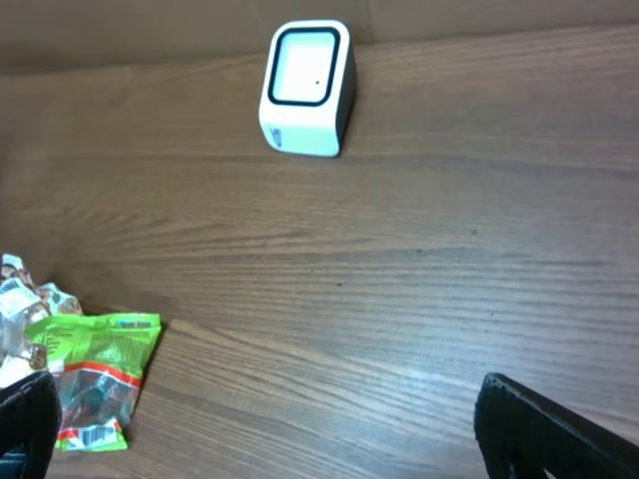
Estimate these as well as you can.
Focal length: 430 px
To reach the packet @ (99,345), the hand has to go left.
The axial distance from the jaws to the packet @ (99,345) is 305 mm.
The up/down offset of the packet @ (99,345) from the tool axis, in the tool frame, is 230 mm down.
